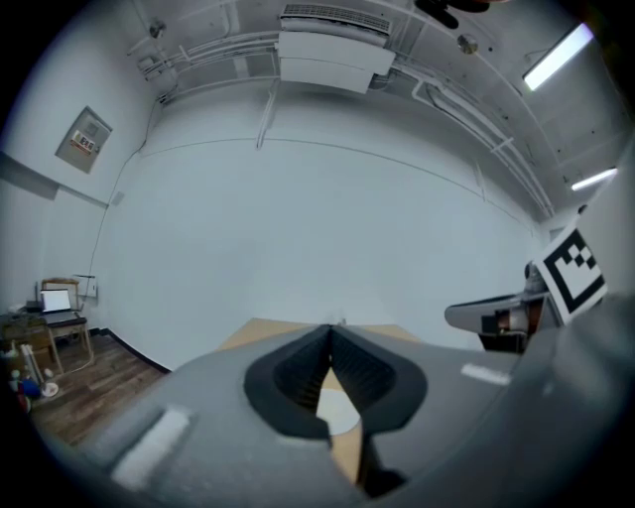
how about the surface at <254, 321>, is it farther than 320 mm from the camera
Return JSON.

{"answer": true}

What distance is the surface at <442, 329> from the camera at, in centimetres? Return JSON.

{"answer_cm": 104.0}

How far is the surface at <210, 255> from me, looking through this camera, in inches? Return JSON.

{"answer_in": 34.6}

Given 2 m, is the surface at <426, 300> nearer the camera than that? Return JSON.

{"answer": true}

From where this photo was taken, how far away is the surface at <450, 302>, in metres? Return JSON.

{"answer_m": 1.073}

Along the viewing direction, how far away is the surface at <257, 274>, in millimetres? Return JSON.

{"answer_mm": 910}

